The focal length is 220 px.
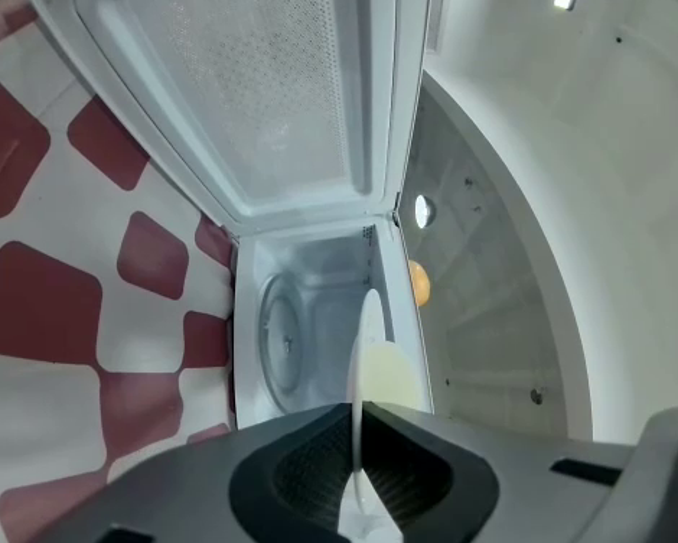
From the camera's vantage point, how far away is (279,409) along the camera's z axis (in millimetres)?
276

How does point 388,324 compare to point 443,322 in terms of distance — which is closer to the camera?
point 388,324

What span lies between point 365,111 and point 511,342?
3.65 meters

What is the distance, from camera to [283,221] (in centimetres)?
29.1

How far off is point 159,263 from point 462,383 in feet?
17.02

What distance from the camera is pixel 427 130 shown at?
3.93m

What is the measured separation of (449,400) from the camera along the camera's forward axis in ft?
13.87

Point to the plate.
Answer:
[371,354]

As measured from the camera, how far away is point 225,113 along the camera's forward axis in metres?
0.15

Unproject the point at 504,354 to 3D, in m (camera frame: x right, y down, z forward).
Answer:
(2.549, 1.238, 2.696)

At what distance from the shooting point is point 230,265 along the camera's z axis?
12.47 inches

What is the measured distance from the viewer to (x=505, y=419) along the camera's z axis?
8.151 feet

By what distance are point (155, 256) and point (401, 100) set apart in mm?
262

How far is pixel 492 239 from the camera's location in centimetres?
284.5

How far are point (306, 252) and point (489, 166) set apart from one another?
1834 millimetres

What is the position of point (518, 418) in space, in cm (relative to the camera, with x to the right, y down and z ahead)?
(267.3, 212.8, 221.3)

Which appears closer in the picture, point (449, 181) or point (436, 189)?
point (449, 181)
